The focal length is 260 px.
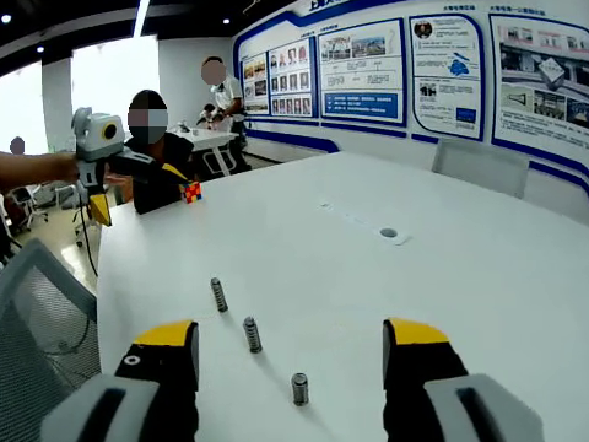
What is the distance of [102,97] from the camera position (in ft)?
10.33

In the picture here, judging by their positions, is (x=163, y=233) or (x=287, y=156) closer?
(x=163, y=233)

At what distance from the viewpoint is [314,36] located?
2.54m

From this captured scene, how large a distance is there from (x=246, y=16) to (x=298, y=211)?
4.61 meters

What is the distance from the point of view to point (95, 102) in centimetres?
309.5

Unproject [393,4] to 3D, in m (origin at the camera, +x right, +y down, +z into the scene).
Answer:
(0.931, -1.972, 1.631)

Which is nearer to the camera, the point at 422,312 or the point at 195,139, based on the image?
the point at 422,312

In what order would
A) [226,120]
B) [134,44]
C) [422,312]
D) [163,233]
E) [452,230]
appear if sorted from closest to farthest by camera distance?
[422,312]
[452,230]
[163,233]
[226,120]
[134,44]

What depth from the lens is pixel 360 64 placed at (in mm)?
2244

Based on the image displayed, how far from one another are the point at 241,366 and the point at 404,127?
2.40 metres

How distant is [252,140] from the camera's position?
15.056ft

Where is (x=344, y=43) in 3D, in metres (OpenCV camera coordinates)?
(0.546, -1.894, 2.276)

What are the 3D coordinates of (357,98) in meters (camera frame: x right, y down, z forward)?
(0.673, -1.277, 2.457)

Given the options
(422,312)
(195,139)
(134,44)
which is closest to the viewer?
(422,312)

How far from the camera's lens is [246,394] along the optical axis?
0.24 m

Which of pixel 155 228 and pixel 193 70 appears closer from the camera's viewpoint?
pixel 155 228

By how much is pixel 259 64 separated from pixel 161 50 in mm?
1893

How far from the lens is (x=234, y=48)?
409.1 centimetres

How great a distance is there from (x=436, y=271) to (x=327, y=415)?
0.32 m

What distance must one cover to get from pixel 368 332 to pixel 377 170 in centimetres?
81.5

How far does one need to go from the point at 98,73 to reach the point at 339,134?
414.7 cm

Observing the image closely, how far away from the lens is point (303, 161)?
3.846 feet

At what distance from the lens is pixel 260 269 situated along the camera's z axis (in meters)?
0.46
